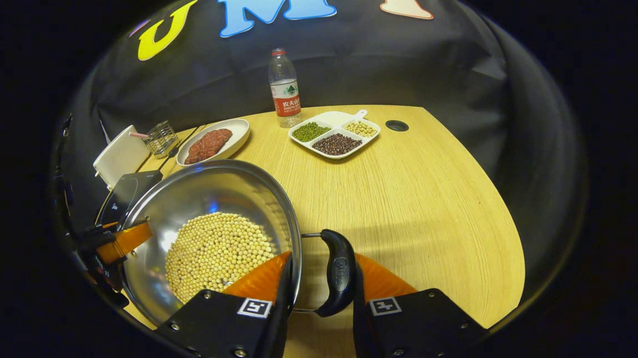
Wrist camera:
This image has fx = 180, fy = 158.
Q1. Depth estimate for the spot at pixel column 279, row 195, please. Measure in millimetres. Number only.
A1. 157

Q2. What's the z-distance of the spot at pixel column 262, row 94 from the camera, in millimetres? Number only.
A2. 481

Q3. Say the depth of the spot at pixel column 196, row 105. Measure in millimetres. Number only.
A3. 478

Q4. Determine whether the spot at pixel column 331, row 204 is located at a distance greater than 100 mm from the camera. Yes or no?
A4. Yes.

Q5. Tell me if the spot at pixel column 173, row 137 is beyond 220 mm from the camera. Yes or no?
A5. Yes.

